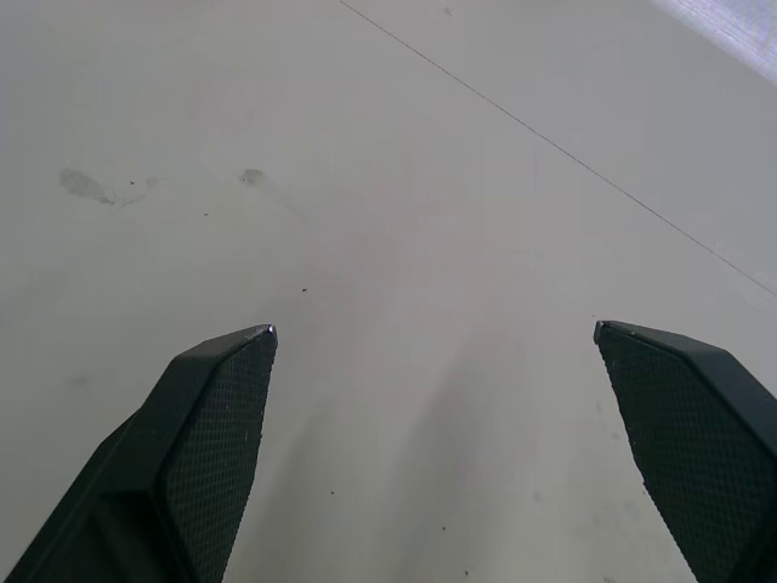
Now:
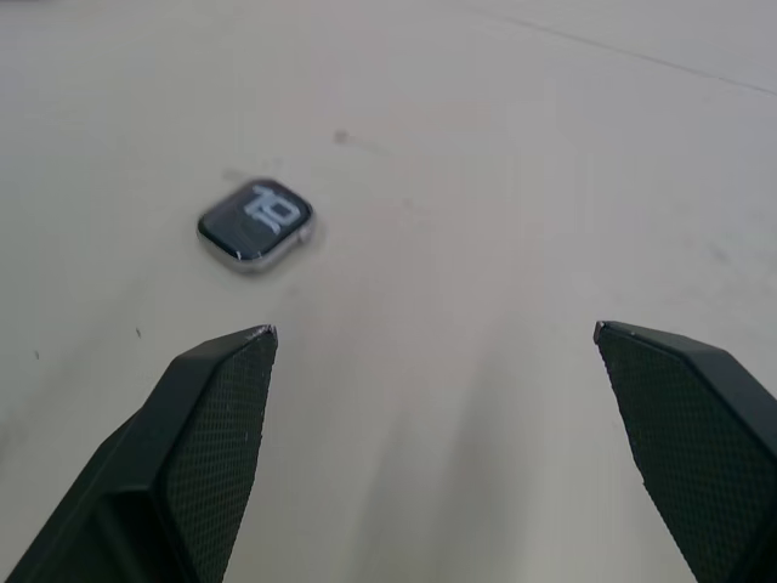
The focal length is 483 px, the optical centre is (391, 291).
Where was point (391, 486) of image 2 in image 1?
out of view
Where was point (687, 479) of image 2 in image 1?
on the gripper
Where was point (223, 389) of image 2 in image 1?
on the gripper
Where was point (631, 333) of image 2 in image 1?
on the gripper
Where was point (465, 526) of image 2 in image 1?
out of view
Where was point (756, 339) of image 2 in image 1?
out of view
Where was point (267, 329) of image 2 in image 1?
on the gripper
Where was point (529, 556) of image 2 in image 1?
out of view
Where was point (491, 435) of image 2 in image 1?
out of view
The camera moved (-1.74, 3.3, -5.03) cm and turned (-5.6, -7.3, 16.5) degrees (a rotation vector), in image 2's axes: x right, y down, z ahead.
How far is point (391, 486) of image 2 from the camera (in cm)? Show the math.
Match in image 1: out of view, so can't triangulate
Depth ~ 13.5 cm
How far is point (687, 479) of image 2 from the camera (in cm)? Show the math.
Match in image 1: it moves with the camera, so can't triangulate
Depth ~ 7.2 cm
